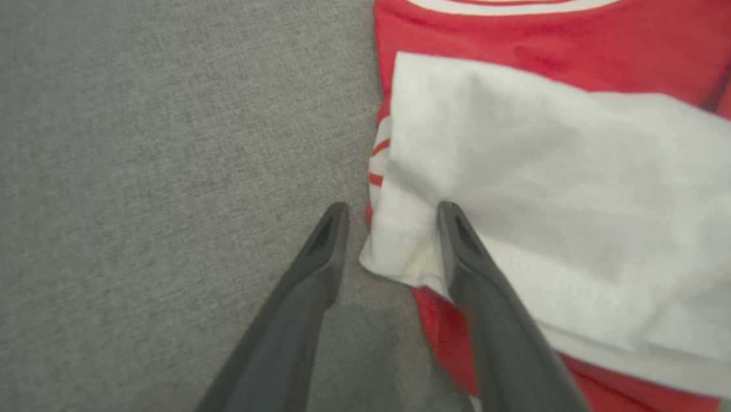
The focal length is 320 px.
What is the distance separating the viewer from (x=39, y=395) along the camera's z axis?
0.094 meters

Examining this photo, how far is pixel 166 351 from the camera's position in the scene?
98 mm

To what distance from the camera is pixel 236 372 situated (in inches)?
2.55

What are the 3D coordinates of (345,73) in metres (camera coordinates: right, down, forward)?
(-0.008, -0.055, 0.130)

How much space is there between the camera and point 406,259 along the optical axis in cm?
10.0

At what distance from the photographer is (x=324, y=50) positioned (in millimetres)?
134

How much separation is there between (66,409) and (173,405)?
0.032 m

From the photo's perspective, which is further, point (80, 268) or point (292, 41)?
point (292, 41)

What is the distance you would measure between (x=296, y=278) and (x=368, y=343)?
0.116ft

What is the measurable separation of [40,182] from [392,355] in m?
0.137

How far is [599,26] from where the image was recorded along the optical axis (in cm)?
13.0

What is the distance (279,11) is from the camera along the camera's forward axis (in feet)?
0.467

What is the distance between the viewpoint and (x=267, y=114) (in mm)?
123

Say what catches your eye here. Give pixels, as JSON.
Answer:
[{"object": "white sleeve", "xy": [553, 185]}]

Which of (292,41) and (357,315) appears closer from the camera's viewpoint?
(357,315)

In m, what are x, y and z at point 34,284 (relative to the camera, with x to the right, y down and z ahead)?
(-0.107, 0.025, 0.103)

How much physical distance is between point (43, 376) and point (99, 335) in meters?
0.020
